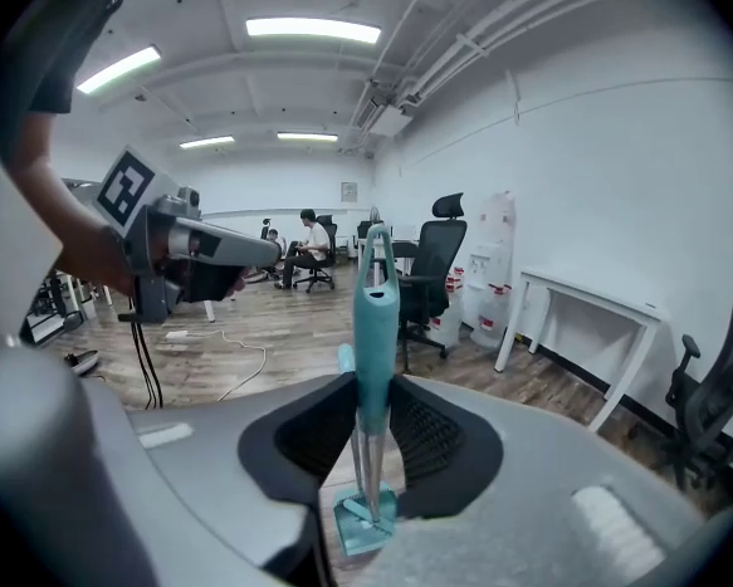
<question>What depth does the camera see point <497, 358> at?</question>
<answer>4.3 ft or so.</answer>
<question>please estimate depth for point <513, 211></question>
<answer>Its depth is about 4.5 ft.</answer>
<question>what's the gap in depth from point <279, 362> to point <335, 209></question>
<answer>My estimate is 11.5 ft.</answer>
<question>Pick the nearer of point <311, 179> and point <298, 345>.</question>
<answer>Point <298, 345> is nearer.</answer>
<question>Compute the depth of point <355, 248> in camera coordinates.</question>
<answer>Somewhere near 17.2 ft.</answer>
<question>Not the pixel distance, the real one: how far is point <311, 179> from point <497, 358>?</question>
<answer>I get 17.4 ft.</answer>
